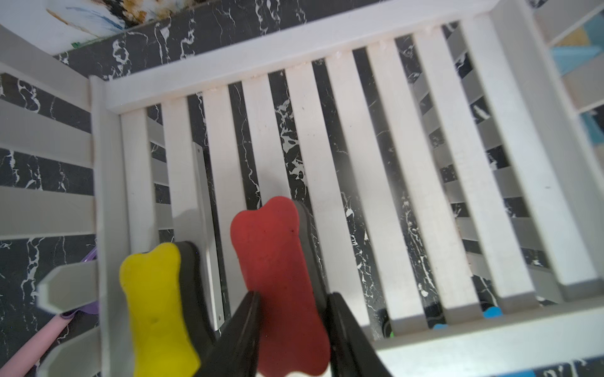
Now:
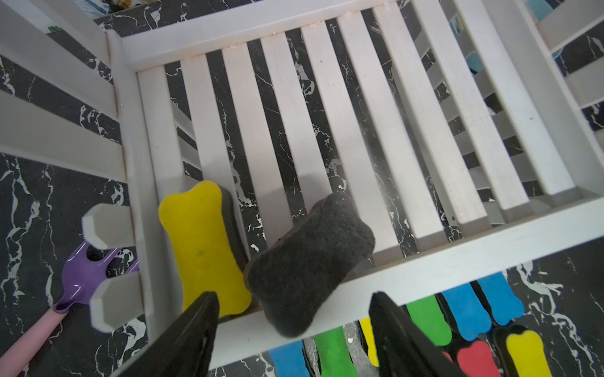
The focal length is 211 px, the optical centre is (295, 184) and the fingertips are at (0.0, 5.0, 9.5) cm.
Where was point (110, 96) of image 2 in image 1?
[86, 147]
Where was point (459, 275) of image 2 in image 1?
[437, 374]
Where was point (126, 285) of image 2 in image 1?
[81, 346]
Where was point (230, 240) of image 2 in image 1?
[185, 308]
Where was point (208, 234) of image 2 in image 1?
[163, 300]
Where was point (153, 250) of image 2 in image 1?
[114, 310]
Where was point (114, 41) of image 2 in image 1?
[95, 88]
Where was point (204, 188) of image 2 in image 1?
[163, 252]
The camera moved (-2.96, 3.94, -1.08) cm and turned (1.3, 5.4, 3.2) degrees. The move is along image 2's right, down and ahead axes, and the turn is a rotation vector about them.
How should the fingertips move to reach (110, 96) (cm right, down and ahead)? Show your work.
Same point in image 1: (86, 147)
Lens distortion: small
Without the rotation = (86, 147) rotated by (-1.3, -5.4, -3.2) degrees = (41, 162)
Disparity in x = 41 - 110 = -69 px
Pixels from centre = 41 - 295 = -254 px
Depth = (focal length * move right - pixels from centre * move ahead) / disparity = (211 * (-2.96) - (-254) * (-1.08)) / (-69) = (-624.56 - 274.32) / (-69) = -898.88 / (-69) = 13.0 cm
Right of the camera ~ -11.4 cm
Down from the camera ~ -5.1 cm
From the fingertips = (right, down, depth) - fingertips = (-11.4, -5.1, 13.0) - (0.0, 5.0, 9.5) = (-11.4, -10.1, 3.5) cm
Is that point where the fingertips would close? no
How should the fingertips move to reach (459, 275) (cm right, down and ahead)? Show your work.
Same point in image 1: (437, 374)
Lens distortion: small
Without the rotation = (437, 374) rotated by (-1.3, -5.4, -3.2) degrees = (422, 364)
Disparity in y = 364 - 275 = 89 px
Pixels from centre = 364 - 184 = 180 px
Depth = (focal length * move down - pixels from centre * move ahead) / disparity = (211 * 3.94 - 180 * (-1.08)) / 89 = (831.34 - (-194.4)) / 89 = 1025.74 / 89 = 11.5 cm
Right of the camera ~ 9.0 cm
Down from the camera ~ 4.7 cm
From the fingertips = (right, down, depth) - fingertips = (9.0, 4.7, 11.5) - (0.0, 5.0, 9.5) = (9.0, -0.3, 2.0) cm
Is that point where the fingertips would close? no
